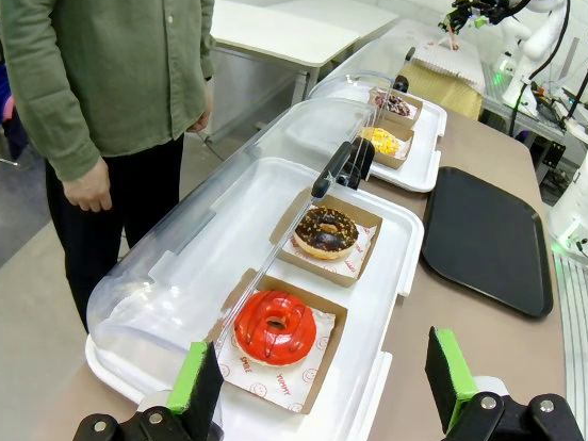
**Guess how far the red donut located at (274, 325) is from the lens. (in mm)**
422 mm

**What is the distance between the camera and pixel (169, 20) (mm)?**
590 mm

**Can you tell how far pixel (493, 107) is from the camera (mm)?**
1644 mm

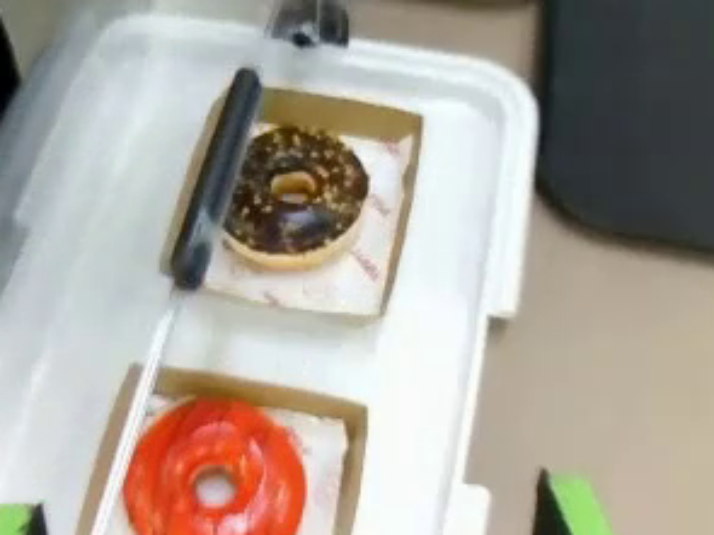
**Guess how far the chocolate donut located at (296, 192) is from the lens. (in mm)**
519 mm

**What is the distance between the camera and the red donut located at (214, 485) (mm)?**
441 mm

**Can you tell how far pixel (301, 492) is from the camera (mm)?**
432 mm

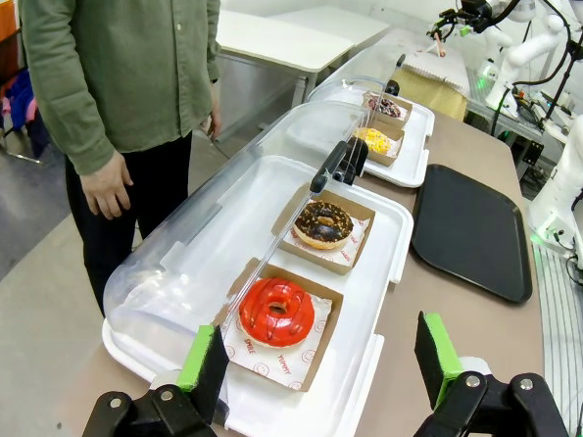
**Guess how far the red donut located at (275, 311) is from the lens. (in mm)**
425 mm

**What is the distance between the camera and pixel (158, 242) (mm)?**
404 mm

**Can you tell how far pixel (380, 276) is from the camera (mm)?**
518 mm

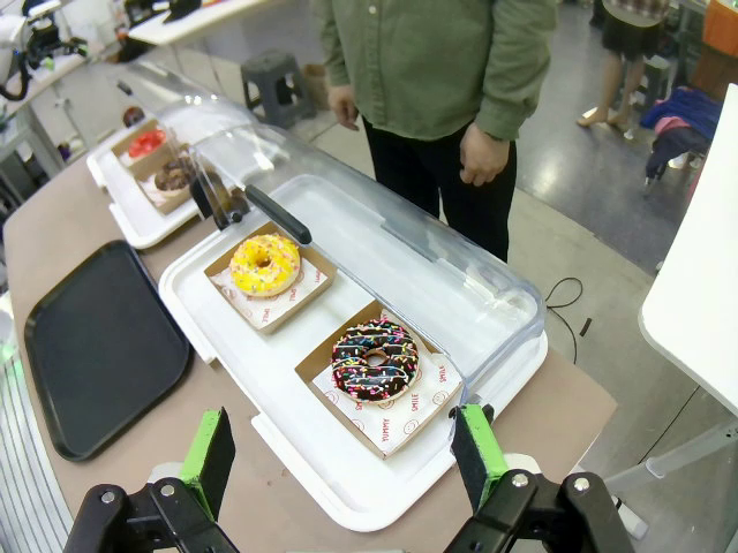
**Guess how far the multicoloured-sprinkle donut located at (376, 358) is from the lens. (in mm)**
418 mm

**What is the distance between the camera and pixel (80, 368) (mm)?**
505 mm

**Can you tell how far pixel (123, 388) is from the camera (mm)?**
476 mm

